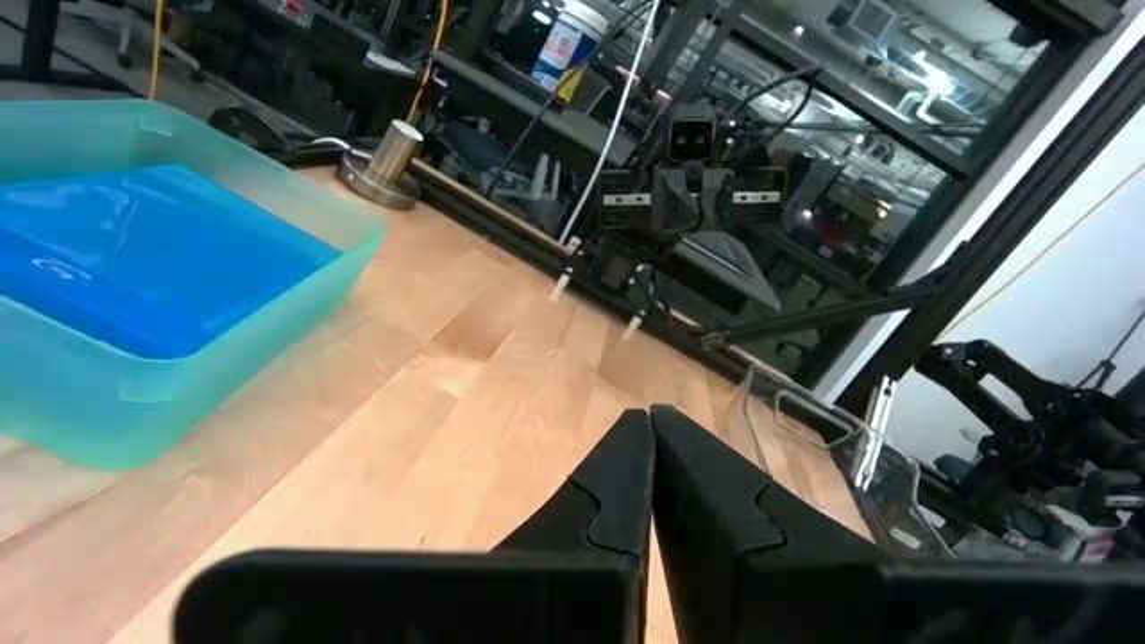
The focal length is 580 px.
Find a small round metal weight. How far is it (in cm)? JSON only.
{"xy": [376, 177], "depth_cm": 67.6}
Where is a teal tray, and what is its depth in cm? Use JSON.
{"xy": [104, 405], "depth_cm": 22.8}
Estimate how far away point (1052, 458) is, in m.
0.75
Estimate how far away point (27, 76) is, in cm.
240.6
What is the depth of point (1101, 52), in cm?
305.2
